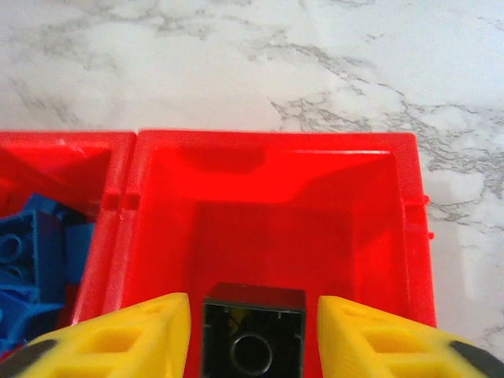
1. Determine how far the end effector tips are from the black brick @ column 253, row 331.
0.6 centimetres.
